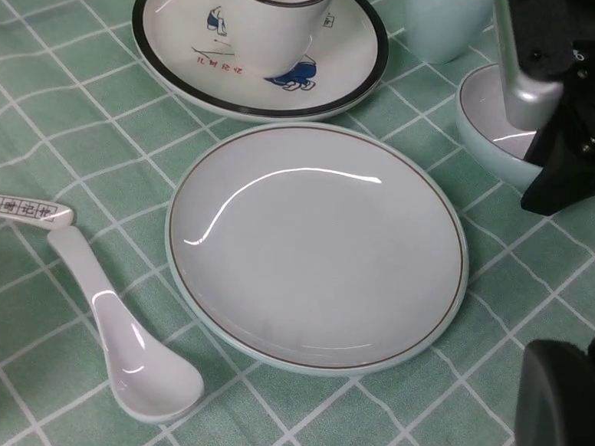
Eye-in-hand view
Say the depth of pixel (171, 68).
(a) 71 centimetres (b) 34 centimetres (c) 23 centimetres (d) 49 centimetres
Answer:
(d) 49 centimetres
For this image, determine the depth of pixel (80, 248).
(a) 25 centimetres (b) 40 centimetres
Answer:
(b) 40 centimetres
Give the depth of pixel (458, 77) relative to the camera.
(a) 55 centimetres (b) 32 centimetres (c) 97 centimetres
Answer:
(a) 55 centimetres
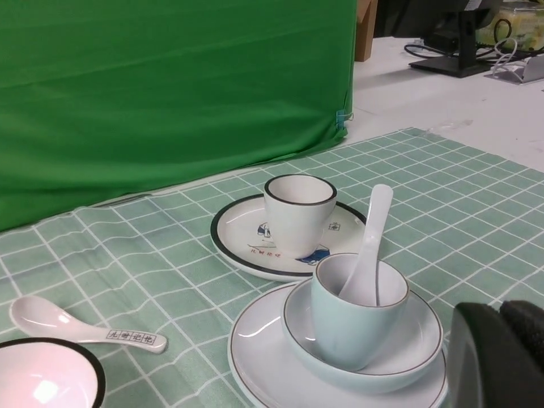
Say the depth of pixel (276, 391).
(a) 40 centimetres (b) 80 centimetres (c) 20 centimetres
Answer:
(a) 40 centimetres
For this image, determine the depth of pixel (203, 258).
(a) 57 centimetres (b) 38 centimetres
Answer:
(a) 57 centimetres
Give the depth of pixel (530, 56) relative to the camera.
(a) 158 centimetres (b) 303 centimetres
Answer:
(a) 158 centimetres
